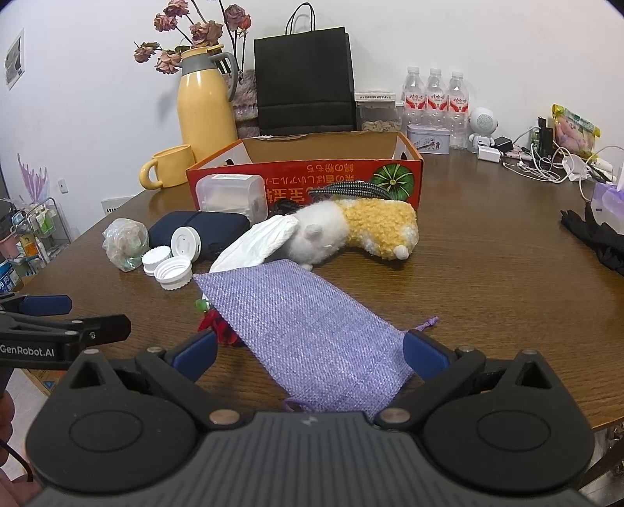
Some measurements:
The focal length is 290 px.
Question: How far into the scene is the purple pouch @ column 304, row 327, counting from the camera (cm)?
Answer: 18.1

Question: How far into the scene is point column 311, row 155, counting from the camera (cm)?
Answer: 55.8

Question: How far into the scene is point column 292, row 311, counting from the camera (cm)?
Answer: 18.7

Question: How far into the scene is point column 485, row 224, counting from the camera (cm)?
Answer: 32.7

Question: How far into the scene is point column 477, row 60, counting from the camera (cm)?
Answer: 56.2

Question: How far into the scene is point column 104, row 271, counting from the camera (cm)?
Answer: 31.1

